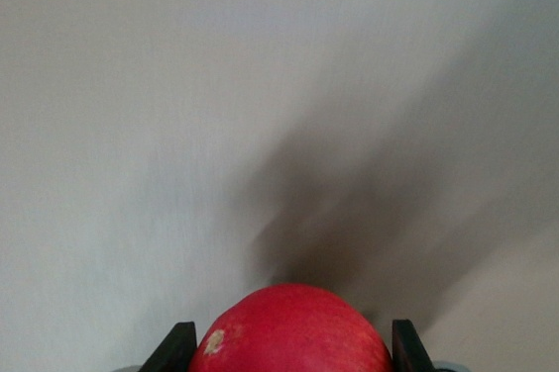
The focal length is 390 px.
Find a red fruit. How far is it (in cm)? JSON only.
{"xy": [291, 358], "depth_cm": 11.5}
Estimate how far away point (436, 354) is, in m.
0.179
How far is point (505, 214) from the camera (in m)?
0.161
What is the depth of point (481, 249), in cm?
16.6
